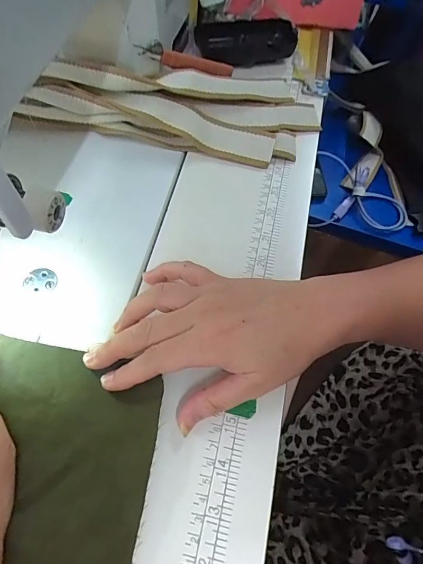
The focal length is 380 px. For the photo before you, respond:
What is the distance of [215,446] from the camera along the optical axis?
24.2 cm

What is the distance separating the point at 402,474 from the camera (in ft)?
1.106

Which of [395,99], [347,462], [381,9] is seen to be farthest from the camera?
[395,99]

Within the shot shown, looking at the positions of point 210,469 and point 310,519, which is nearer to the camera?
point 210,469

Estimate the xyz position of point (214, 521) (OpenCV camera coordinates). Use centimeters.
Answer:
(0.2, 13.9, 22.2)

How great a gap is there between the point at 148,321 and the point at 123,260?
0.082 metres

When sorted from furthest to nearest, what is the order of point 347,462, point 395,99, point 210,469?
point 395,99
point 347,462
point 210,469

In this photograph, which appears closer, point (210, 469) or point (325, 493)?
point (210, 469)

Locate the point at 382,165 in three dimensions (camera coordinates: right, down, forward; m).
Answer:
(0.262, -0.178, 0.589)

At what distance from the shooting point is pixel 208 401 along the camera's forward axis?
0.774 ft

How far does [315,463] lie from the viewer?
0.415m

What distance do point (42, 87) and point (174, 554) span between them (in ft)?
1.213

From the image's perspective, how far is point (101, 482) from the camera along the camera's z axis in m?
0.219

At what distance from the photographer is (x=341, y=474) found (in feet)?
1.312

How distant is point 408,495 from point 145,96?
1.363 ft

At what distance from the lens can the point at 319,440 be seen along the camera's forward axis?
0.402 metres

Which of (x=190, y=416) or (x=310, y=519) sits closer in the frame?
(x=190, y=416)

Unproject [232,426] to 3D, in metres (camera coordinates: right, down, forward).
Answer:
(0.014, 0.093, 0.248)

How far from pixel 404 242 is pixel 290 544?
0.398 meters

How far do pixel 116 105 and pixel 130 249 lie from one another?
5.22 inches

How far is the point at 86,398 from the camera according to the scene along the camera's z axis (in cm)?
25.1

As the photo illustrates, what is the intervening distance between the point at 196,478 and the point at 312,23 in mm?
517

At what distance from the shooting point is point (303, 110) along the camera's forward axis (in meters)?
0.397
